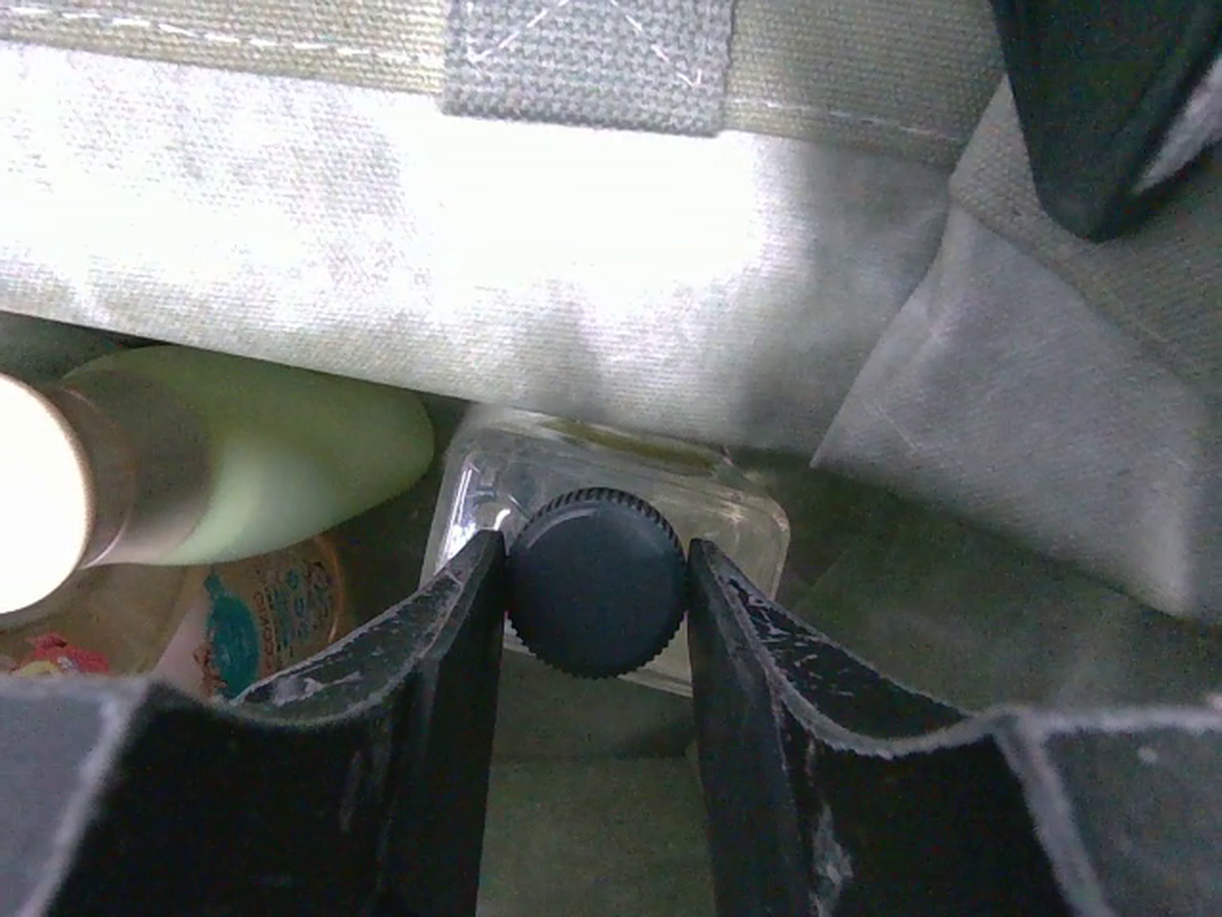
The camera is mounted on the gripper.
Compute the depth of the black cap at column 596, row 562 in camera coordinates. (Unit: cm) Approx. 13.6 cm.
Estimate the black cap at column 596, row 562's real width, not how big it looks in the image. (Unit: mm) Approx. 31 mm.
